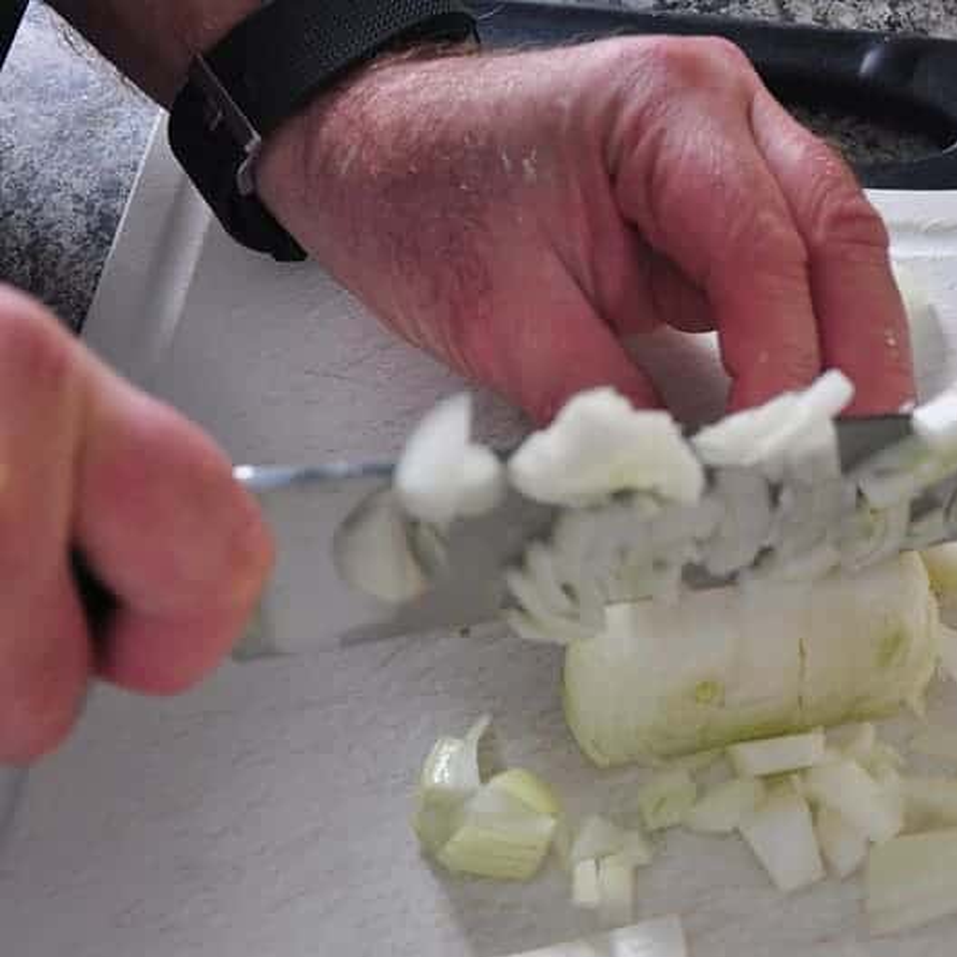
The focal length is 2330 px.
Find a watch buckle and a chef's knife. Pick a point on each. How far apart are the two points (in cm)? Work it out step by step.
Watch buckle: at (229, 122), depth ≈ 46.2 cm
Chef's knife: at (502, 535), depth ≈ 37.1 cm
Gap across the image ≈ 10.6 cm
Depth gap = 46.2 - 37.1 = 9.1 cm
Straight-line distance = √(gap across the image² + depth gap²) = √(10.6² + 9.1²) = 14.0 cm
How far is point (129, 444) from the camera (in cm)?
29.7
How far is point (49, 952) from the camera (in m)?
0.410
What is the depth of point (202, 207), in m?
0.490
